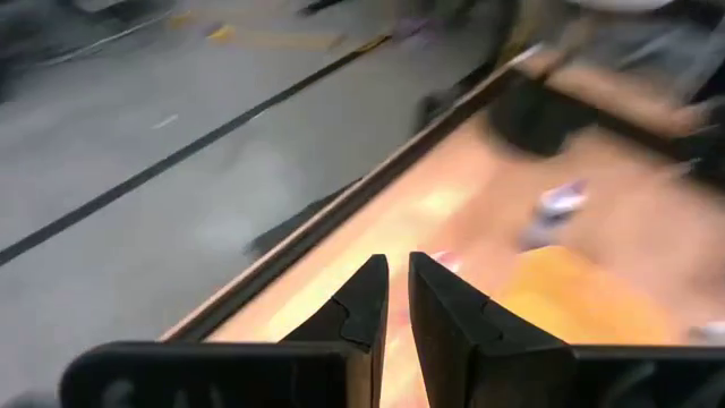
Give an estimate of the distance between the surface at (679,144) and the surface at (397,287). Answer in a sentence.
Answer: Going straight from the surface at (679,144) to the surface at (397,287) covers 545 mm.
From where this photo was taken, how far away is the surface at (52,170)? Answer in a sentence.
Answer: The z-distance from the camera to the surface at (52,170) is 1646 mm.
Tell me how far it is between the surface at (457,256) and the surface at (400,210). Answer in a sentence.
Answer: The direct distance between the surface at (457,256) and the surface at (400,210) works out to 102 mm.
How far does the camera sit from the surface at (400,210)? Answer in a sentence.
Answer: From the look of it, the surface at (400,210) is 521 mm from the camera.
The surface at (309,78) is how far from the camera? Answer in a sentence.
Answer: The camera sees the surface at (309,78) at a depth of 2205 mm.
What's the depth of the surface at (679,144) in this frame? Answer in a sentence.
Answer: From the viewpoint of this photo, the surface at (679,144) is 602 mm away.
Need the farther of the surface at (220,32) and the surface at (457,256) from the camera. Answer in a sentence.
Answer: Between the surface at (220,32) and the surface at (457,256), the more distant from the lens is the surface at (220,32).
how far the surface at (52,170) from the surface at (220,32)
Answer in a sentence.
Answer: Measured point to point, the surface at (52,170) and the surface at (220,32) are 1409 mm apart.
